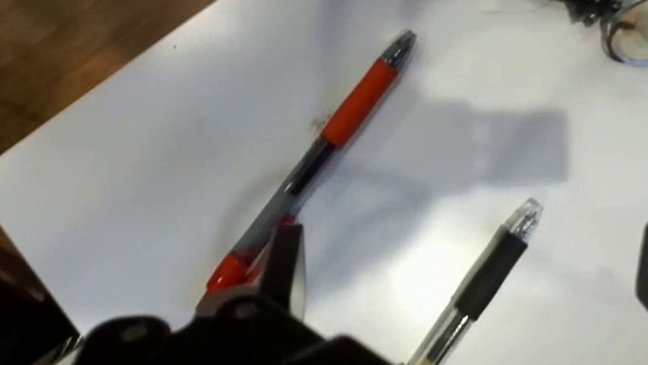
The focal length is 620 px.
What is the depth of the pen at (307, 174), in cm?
25.5
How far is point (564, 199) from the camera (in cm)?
26.6
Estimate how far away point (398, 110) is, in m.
0.26
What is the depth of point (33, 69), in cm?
102.6
